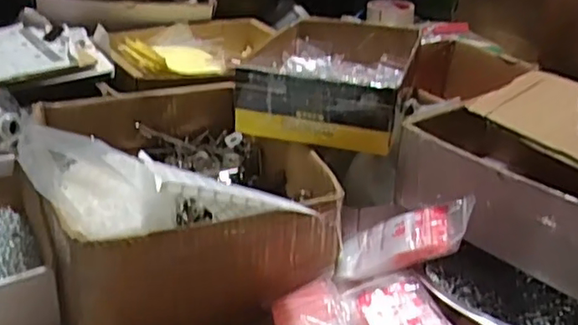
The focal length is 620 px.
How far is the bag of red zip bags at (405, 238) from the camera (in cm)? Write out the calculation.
Opposite edges: (338, 260), (468, 221)
Physical span ≈ 12.6 cm
Apparent span = √((468 - 338)² + (260 - 221)²) = 136 px
Distance = focal length × physical span / apparent span = 620 × 12.6 / 136 = 57.4 cm
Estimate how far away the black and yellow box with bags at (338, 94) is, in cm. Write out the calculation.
Opposite edges: (234, 78), (411, 78)
Physical span ≈ 22.2 cm
Apparent span = 411 - 234 = 177 px
Distance = focal length × physical span / apparent span = 620 × 22.2 / 177 = 77.8 cm
